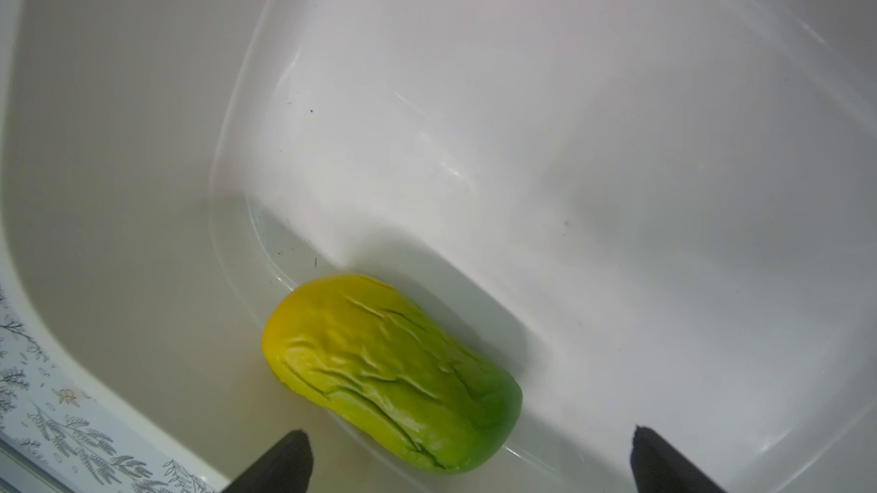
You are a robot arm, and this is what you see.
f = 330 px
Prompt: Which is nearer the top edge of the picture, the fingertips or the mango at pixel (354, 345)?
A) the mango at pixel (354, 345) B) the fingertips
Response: A

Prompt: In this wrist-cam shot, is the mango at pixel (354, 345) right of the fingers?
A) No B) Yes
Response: A

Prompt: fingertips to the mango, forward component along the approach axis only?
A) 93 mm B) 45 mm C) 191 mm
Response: B

